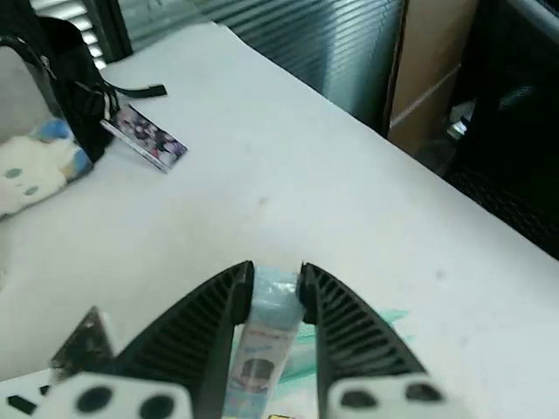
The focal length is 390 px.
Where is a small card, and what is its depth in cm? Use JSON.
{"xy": [144, 136], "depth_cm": 52.0}
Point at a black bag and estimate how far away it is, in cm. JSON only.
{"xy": [61, 62], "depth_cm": 43.1}
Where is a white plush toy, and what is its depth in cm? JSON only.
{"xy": [30, 170], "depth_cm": 44.0}
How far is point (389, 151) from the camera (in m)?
0.559
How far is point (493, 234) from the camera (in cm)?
48.5
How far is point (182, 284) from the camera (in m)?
0.430
